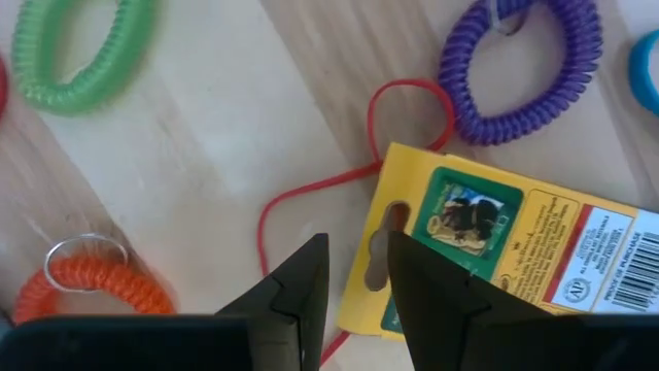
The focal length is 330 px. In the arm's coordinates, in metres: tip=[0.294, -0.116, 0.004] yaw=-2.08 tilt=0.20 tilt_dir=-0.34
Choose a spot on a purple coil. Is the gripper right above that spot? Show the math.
Purple coil: at (520, 72)
Spot straight below the gripper: (361, 238)
Error right in the image ≈ 0.057 m
Error up in the image ≈ 0.058 m
Image right, in the arm's axes = (cos(yaw), sin(yaw)) = (cos(-2.08), sin(-2.08)) = (-0.487, -0.873)
Image up, in the arm's axes = (-sin(yaw), cos(yaw)) = (0.873, -0.487)
Move = error right · image right + error up · image up = 0.057 · (-0.487, -0.873) + 0.058 · (0.873, -0.487) = (0.023, -0.078) m
New position = tip + move = (0.294, -0.116) + (0.023, -0.078) = (0.317, -0.194) m
Distance to move = √(0.023² + (-0.078)²) = 0.081 m
Lined up (within 0.02 m)? 0.081 ≥ 0.02, so no
